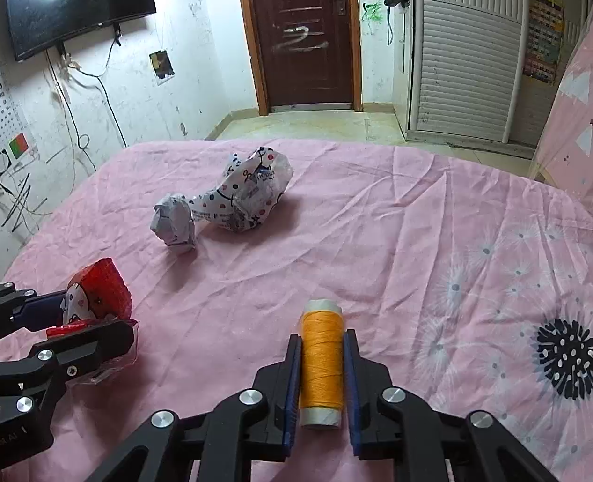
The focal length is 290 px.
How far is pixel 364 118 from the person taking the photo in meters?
2.138

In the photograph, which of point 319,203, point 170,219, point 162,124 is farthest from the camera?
point 162,124

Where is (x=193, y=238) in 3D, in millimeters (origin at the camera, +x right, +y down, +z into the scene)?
(-67, -3, 178)

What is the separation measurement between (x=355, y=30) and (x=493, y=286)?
2.358 metres

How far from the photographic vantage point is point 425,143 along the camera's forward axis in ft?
5.768

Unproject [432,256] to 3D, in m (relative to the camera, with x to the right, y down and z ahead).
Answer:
(0.077, 0.008, 0.150)

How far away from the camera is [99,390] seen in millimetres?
114

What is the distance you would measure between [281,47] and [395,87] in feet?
3.217

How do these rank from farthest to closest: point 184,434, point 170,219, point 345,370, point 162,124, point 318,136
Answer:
point 318,136
point 162,124
point 170,219
point 345,370
point 184,434

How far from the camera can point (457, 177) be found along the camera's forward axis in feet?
0.649

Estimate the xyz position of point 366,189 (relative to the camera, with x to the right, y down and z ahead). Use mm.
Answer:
(49, -37, 199)

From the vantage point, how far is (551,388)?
8.2 centimetres

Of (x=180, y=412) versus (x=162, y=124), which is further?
(x=162, y=124)

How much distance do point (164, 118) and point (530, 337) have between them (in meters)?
1.887

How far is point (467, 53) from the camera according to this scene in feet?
4.107

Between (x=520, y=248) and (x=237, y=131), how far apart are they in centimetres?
235.2

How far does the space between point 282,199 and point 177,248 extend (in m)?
0.079

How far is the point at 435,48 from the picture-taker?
1.296 metres

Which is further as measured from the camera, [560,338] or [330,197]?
[330,197]

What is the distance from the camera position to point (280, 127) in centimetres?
216.4

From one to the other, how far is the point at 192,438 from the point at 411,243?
14.7cm

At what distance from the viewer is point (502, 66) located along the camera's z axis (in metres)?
1.226

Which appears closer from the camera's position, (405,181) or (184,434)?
(184,434)
